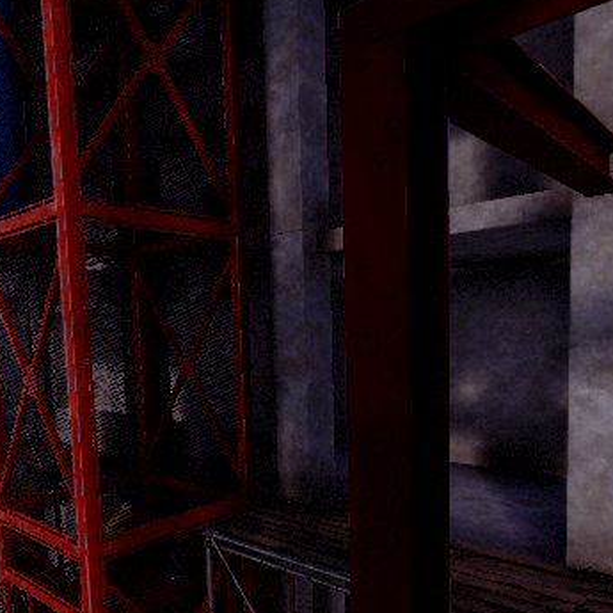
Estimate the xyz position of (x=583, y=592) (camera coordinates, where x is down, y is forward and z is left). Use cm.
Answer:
(254, 479, -245)

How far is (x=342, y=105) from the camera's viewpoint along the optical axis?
8.77 ft

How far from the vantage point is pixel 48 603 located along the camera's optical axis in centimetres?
688

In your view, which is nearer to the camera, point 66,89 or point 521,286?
point 66,89

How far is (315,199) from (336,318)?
16.1ft

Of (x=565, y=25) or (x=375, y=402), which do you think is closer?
(x=375, y=402)

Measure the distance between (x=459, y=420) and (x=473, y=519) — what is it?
135 inches

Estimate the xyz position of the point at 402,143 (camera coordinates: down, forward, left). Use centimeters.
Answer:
(-65, 247, -39)

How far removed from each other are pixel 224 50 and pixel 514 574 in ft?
24.8

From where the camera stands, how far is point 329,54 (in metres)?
11.3

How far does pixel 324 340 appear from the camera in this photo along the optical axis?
819 cm

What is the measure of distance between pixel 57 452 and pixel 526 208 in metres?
6.11

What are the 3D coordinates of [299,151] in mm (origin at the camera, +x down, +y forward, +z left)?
(-2001, 7994, 108)

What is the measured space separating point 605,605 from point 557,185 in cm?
707

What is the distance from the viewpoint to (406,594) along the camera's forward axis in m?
2.38

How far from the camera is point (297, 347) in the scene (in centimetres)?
795

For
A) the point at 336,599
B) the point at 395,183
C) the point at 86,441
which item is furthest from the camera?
the point at 336,599

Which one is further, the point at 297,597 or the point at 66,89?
the point at 297,597

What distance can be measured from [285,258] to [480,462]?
5.59 m

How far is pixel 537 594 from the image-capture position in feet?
15.6

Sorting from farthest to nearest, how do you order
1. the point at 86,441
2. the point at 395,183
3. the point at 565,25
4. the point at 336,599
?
the point at 565,25 > the point at 336,599 > the point at 86,441 > the point at 395,183

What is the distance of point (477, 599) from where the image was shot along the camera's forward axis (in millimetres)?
4718

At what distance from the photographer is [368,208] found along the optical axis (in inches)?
101
